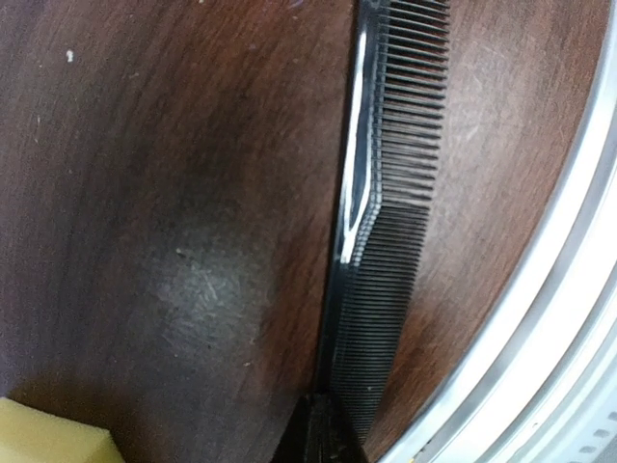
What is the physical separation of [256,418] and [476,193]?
0.325 feet

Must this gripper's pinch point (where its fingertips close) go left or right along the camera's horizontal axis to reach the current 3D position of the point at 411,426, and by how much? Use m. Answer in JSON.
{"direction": "right", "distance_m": 0.032}

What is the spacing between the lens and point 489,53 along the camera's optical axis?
0.232ft

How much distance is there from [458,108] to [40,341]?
17.0 centimetres

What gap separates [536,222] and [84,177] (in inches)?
5.40

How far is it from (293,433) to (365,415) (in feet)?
0.12

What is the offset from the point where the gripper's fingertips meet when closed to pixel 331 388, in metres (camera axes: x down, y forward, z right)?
(-0.007, 0.001, 0.003)

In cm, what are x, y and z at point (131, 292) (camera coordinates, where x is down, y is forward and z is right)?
(1.6, 8.9, -5.8)

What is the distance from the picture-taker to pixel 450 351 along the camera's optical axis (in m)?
0.09

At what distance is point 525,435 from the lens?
0.325 ft

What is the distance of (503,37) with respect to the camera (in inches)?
2.72

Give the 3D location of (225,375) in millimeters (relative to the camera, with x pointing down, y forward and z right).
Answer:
(43, 95, -29)

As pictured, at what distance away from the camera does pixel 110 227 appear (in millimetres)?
84

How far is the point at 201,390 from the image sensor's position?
97 millimetres

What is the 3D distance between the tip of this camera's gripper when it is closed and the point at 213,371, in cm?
3.6

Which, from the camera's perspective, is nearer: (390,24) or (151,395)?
(390,24)

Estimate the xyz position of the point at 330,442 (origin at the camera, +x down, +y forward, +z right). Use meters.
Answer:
(0.048, 0.068, 0.003)

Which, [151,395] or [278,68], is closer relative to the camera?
[278,68]

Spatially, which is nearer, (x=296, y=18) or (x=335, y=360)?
(x=296, y=18)

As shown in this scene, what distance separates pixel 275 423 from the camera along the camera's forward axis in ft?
0.33

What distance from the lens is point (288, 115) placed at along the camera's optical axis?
7.7cm

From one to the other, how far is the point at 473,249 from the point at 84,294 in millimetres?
124

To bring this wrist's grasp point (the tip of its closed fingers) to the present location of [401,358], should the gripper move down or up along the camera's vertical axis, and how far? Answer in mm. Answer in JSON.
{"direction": "up", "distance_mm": 17}

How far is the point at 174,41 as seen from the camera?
0.07 metres

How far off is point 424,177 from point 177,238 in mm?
68
